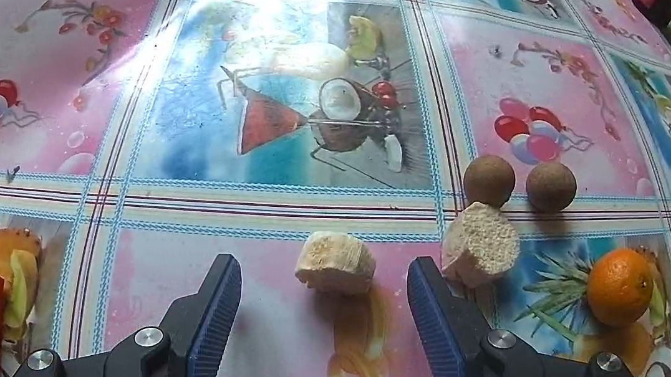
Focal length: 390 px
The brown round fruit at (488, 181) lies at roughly 13.8 cm from the camera.
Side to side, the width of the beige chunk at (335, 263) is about 2.5 cm.
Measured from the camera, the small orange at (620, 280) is 11.6 cm away.
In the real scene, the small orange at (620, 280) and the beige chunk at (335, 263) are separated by 11.6 cm, point to point.
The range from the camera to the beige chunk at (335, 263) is 11.7 cm.
